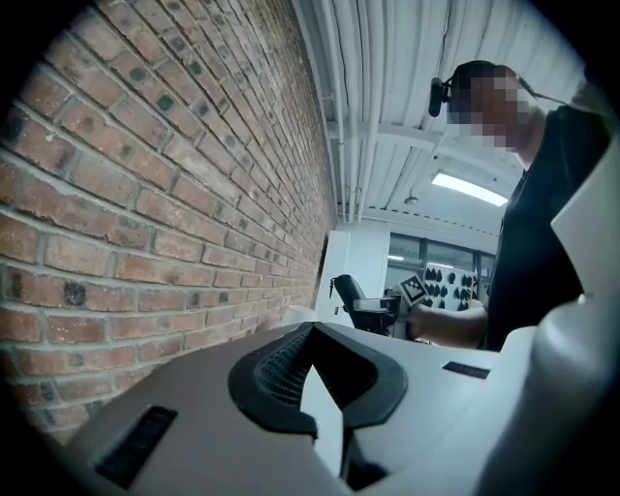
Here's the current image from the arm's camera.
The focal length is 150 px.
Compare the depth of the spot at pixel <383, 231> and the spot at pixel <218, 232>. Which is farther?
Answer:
the spot at pixel <383, 231>
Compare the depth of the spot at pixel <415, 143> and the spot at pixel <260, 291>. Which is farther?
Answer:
the spot at pixel <415, 143>
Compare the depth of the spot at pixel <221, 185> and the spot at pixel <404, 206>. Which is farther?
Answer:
the spot at pixel <404, 206>
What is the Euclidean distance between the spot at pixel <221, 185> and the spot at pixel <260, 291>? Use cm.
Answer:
45 cm
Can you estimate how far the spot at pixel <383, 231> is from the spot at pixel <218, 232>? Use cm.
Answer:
315 cm
